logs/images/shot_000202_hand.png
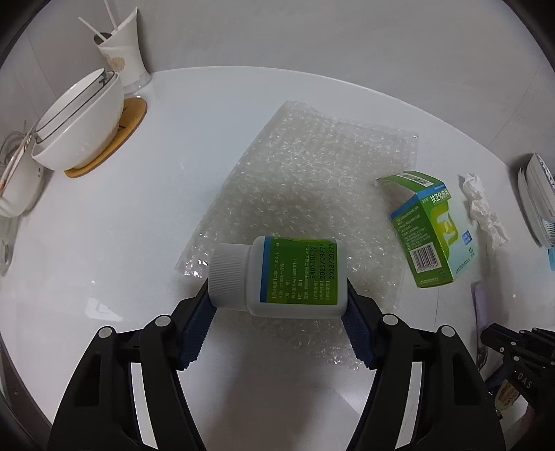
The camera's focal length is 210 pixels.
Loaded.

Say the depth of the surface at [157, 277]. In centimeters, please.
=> 16.0 centimetres
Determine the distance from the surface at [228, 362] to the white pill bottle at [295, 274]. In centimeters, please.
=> 10.0 centimetres
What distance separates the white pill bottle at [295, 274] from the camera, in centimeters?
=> 9.4 centimetres
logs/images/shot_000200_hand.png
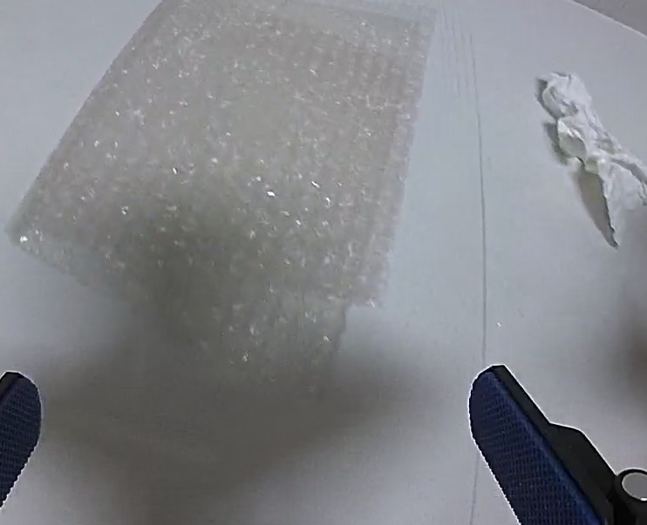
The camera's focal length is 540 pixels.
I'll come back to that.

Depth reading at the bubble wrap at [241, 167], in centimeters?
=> 27.1 centimetres
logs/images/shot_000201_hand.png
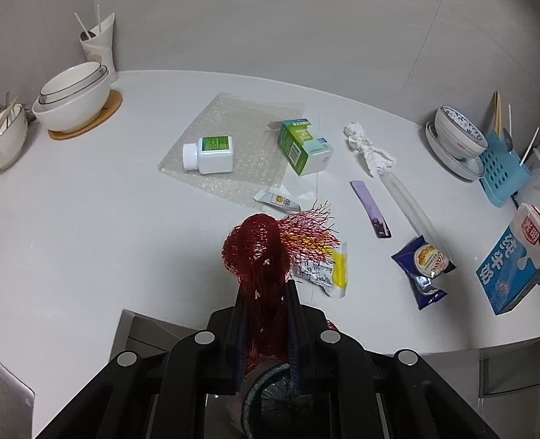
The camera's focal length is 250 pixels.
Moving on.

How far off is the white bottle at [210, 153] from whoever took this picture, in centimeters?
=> 31.5 centimetres
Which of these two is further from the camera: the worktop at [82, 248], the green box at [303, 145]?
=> the green box
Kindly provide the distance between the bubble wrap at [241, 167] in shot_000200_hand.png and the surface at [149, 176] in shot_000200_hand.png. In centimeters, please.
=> 4.7 centimetres
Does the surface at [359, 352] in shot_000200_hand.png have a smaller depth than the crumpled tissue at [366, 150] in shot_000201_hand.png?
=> yep
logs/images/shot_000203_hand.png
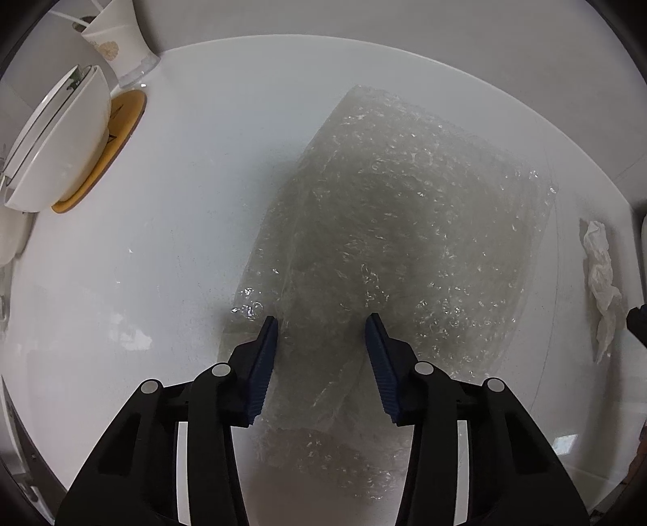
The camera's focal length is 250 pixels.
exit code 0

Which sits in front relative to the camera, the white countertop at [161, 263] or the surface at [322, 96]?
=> the white countertop at [161, 263]
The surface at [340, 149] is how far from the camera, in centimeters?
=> 16.4 centimetres
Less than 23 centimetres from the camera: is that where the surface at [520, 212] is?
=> yep
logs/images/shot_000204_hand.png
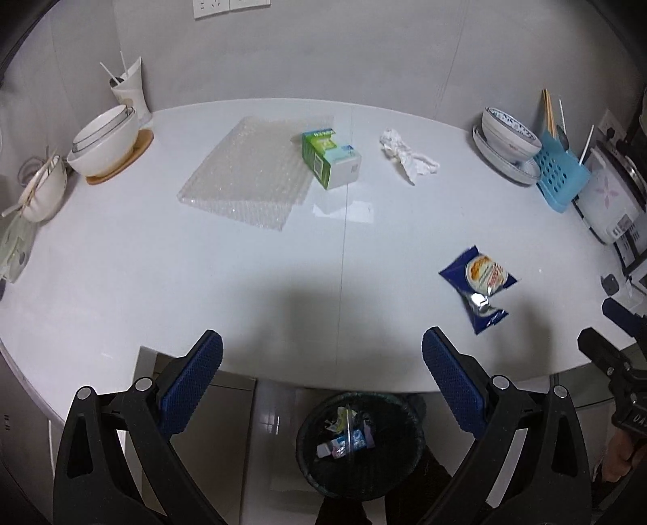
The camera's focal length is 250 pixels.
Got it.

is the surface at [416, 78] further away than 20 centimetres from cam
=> yep
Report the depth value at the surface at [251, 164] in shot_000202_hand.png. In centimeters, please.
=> 20.5 centimetres
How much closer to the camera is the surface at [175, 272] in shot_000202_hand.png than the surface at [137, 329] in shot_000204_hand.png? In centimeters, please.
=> 4.9 centimetres
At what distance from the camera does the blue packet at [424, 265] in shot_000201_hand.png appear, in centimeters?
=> 28.3 centimetres
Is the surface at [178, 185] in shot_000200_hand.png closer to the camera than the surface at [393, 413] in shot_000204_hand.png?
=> yep
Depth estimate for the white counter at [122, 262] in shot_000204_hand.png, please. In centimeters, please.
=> 25.0 centimetres
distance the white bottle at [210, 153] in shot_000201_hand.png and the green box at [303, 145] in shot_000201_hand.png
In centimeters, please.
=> 12.8 centimetres
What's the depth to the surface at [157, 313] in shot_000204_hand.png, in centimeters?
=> 22.3 centimetres
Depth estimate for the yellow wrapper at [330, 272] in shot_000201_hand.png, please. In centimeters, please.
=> 27.1 centimetres
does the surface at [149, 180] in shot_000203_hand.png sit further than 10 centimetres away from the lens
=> yep
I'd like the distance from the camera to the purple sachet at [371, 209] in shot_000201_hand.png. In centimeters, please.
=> 35.6 centimetres
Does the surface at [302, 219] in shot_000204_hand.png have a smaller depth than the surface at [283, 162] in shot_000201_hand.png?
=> yep
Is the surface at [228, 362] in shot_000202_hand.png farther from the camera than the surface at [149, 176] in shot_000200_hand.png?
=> nope
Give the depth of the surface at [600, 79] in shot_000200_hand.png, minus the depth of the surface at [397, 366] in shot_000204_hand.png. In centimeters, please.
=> 16.9 centimetres
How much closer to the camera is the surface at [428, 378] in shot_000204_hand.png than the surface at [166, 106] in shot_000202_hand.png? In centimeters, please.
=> 5.5 centimetres
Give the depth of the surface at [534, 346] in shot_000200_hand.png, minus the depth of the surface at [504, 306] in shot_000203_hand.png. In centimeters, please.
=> 12.9 centimetres
